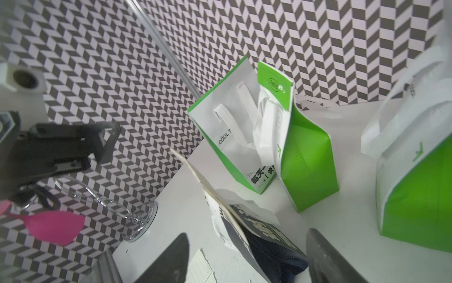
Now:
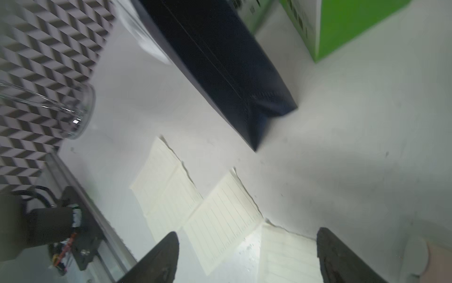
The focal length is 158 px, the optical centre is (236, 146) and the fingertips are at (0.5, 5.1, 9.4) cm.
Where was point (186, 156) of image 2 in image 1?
[217, 268]
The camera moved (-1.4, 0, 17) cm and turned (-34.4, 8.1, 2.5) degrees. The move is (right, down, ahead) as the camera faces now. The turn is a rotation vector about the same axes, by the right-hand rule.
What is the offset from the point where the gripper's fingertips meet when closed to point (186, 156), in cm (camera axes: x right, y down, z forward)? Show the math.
Match in image 1: (217, 268)
Lens distortion: small, but non-square pixels can throw off triangulation
Estimated depth ≈ 24.4 cm
Right of the camera = (x - centre x) · depth / focal length = (186 - 236) · 24.4 / 158 = -7.7 cm
Down from the camera = (y - centre y) · depth / focal length = (156 - 146) · 24.4 / 158 = 1.5 cm
From the fingertips = (right, down, depth) - fingertips = (-7.7, 1.5, 24.4) - (0.5, 5.1, 9.4) = (-8.2, -3.6, 15.0) cm
Would the fingertips close on that exact spot? no
